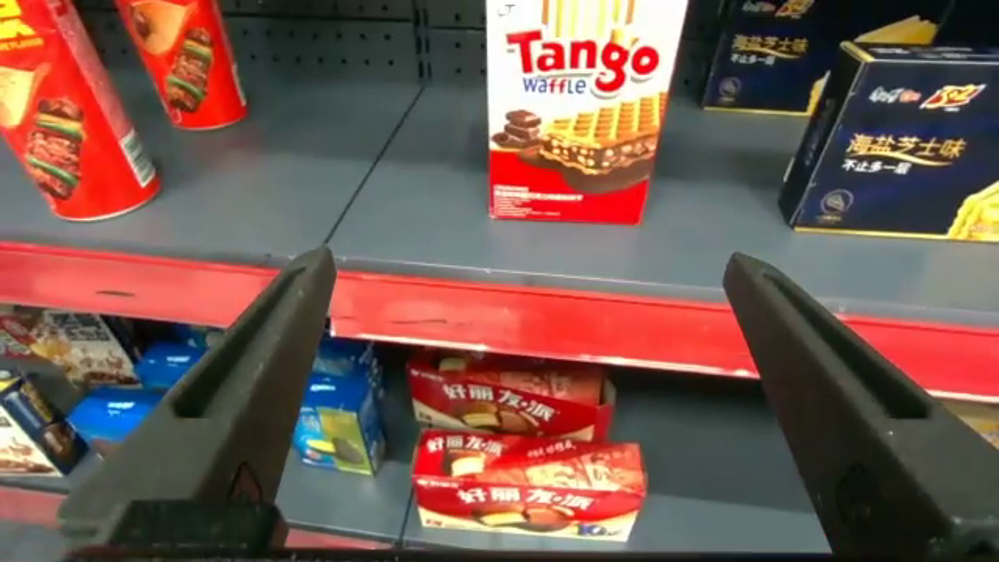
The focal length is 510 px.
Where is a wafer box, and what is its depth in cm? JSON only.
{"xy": [581, 106], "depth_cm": 28.6}
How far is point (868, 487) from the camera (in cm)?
7.5
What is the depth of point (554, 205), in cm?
33.0
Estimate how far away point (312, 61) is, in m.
0.531
